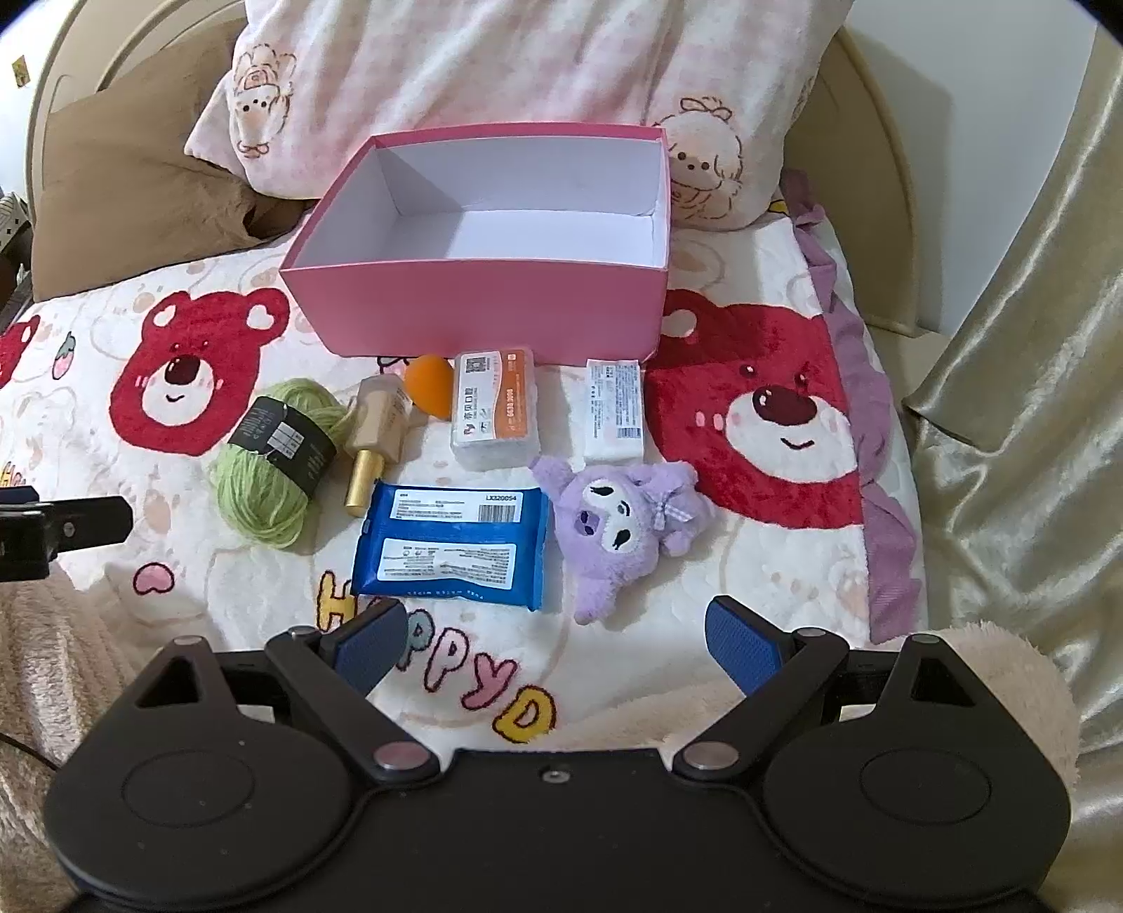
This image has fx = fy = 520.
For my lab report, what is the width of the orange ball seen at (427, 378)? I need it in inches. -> around 1.5 inches
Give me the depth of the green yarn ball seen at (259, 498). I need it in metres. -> around 0.308 metres
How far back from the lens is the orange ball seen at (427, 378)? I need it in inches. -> around 14.6 inches
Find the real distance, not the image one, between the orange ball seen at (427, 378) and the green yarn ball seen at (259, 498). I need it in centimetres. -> around 14.9 centimetres
